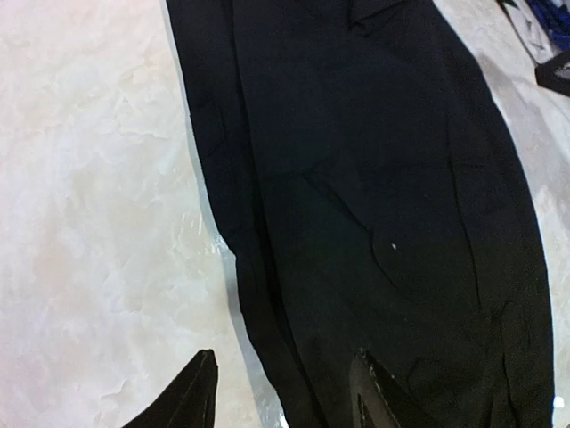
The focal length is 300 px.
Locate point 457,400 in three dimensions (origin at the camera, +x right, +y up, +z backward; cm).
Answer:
(12.8, -14.0, -16.6)

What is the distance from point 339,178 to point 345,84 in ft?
0.239

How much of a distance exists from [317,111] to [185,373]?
0.170m

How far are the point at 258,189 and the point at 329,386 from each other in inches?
4.99

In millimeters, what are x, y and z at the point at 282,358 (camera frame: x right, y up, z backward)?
(0, -85, -161)

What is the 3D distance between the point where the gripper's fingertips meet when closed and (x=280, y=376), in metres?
0.079

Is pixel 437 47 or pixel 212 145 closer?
pixel 212 145

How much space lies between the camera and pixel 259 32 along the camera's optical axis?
201 millimetres

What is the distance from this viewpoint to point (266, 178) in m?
0.178

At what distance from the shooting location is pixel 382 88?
8.06 inches

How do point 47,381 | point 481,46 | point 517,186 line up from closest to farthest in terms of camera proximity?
1. point 47,381
2. point 517,186
3. point 481,46

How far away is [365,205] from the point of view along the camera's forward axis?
18.6 centimetres

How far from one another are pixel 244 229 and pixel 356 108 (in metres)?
0.112

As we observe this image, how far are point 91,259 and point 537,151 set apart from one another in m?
0.412

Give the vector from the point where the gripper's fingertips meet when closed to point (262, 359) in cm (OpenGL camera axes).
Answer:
(-1.2, -3.4, -6.8)

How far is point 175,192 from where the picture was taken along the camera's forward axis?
0.185m

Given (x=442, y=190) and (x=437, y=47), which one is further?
(x=437, y=47)

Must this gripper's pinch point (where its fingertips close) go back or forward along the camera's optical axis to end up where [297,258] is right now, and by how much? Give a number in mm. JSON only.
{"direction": "forward", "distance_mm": 81}

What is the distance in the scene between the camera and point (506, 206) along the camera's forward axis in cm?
20.6

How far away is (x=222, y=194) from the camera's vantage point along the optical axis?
18.1 cm

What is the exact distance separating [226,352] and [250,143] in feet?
0.427

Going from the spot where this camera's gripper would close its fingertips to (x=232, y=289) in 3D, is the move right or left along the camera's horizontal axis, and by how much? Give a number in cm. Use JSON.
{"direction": "left", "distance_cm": 3.1}

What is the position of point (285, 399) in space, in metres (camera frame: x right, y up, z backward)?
(0.002, -0.112, -0.155)

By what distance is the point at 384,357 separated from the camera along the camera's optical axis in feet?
0.553

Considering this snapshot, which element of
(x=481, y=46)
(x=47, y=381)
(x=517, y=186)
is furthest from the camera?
(x=481, y=46)

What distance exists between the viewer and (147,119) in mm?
192
